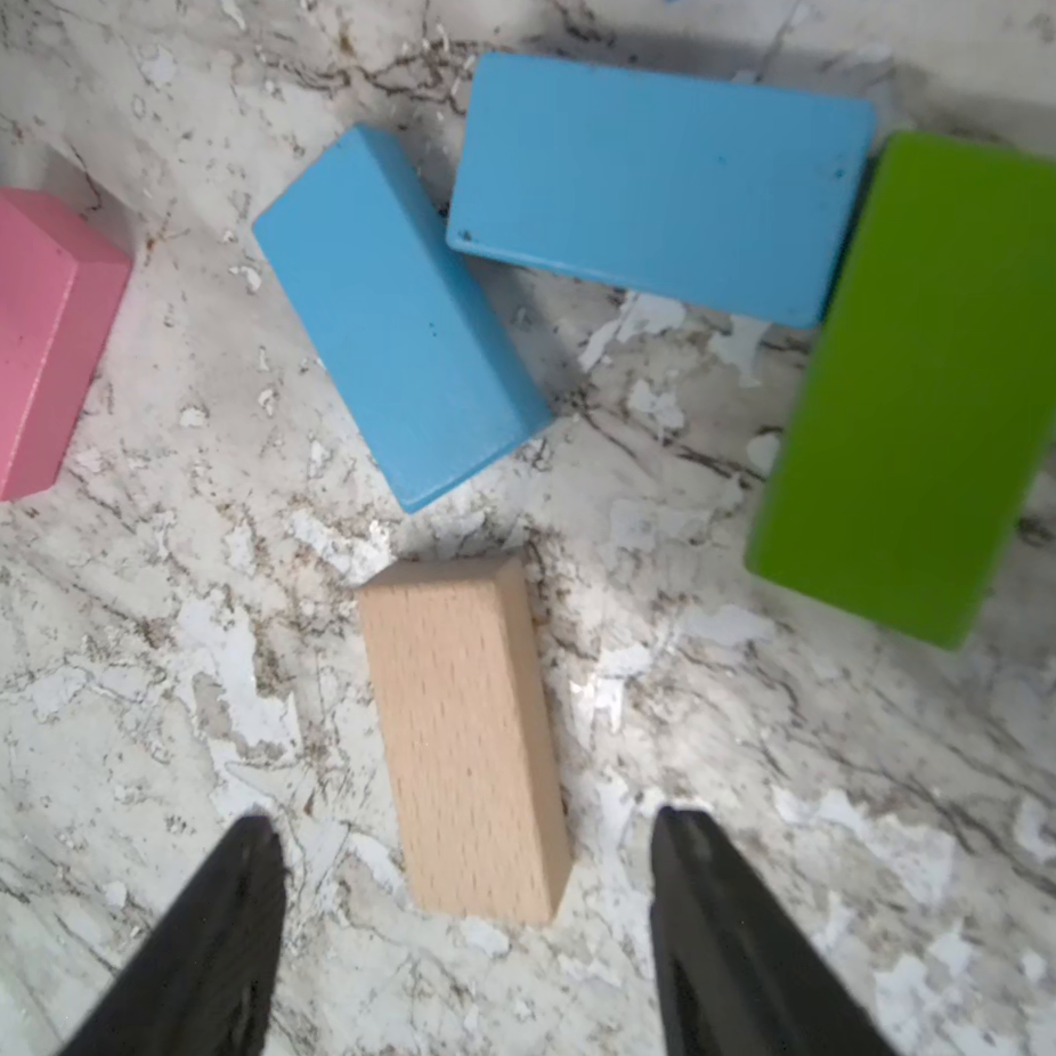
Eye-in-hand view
Q: Measure the width of the light-blue block at (425, 367) from the image.
A: about 3 cm
Q: What distance is the green block at (988, 249) from the camera at?
A: about 10 cm
Q: The light-blue block at (425, 367) length?
A: about 6 cm
Q: is the tan block at (448, 628) thinner than 1 cm across
A: no
